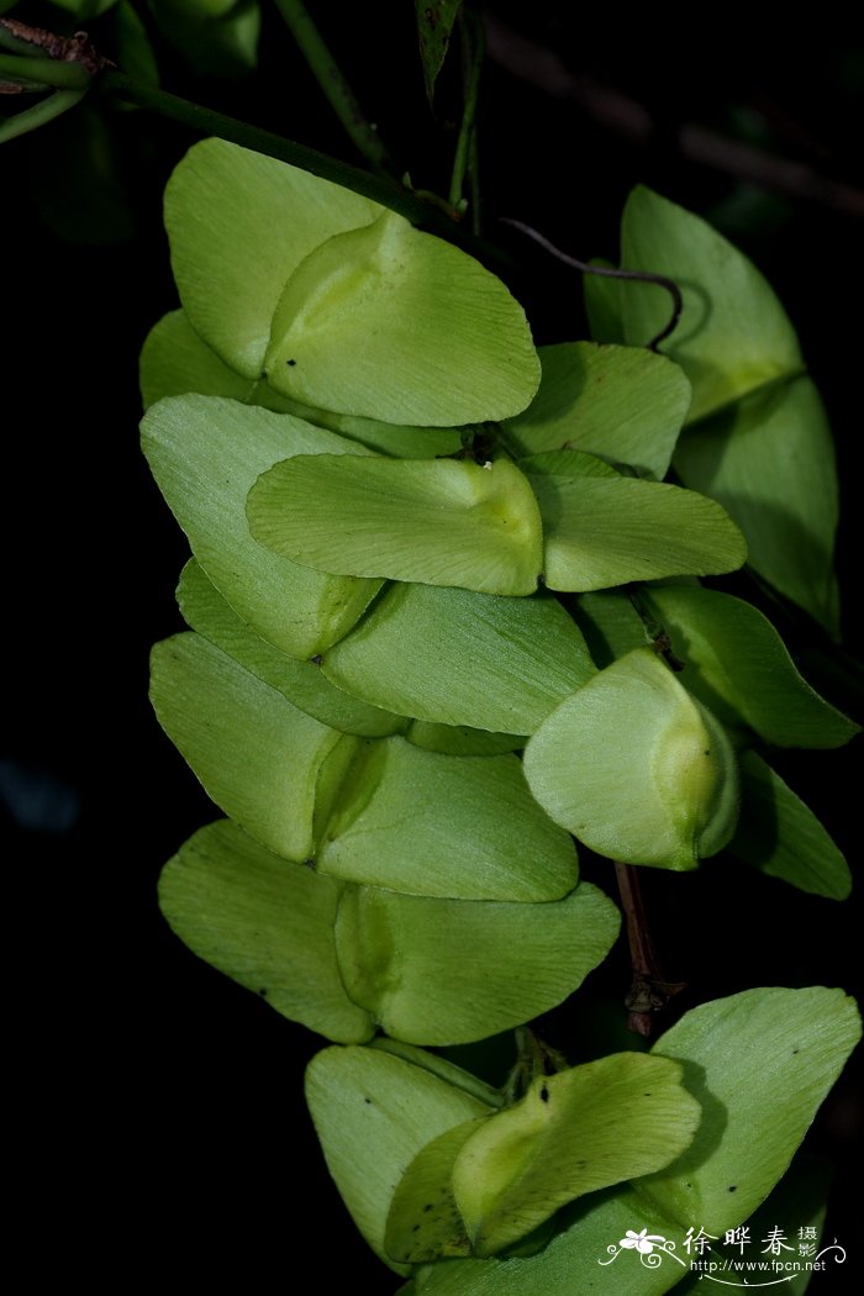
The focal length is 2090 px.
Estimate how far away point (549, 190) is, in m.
0.277
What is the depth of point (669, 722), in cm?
18.2
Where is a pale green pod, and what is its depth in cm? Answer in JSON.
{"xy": [636, 768], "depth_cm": 18.2}
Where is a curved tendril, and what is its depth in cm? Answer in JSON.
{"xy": [609, 275], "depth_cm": 22.5}
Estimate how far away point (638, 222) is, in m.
0.236
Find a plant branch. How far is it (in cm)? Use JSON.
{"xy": [269, 147], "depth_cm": 18.6}
